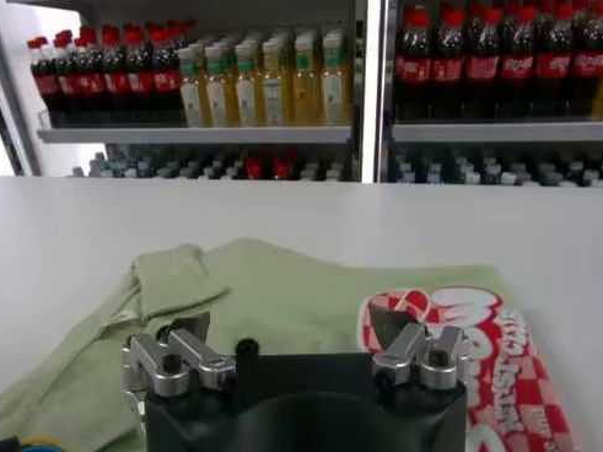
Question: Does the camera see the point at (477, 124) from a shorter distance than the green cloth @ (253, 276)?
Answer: No.

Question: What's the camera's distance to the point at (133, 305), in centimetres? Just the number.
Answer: 30.5

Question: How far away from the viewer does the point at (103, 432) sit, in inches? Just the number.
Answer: 8.3

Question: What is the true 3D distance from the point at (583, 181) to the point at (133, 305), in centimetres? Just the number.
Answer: 109.3

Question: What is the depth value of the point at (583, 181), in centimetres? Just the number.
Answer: 101.5

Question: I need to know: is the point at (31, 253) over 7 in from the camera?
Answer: Yes.

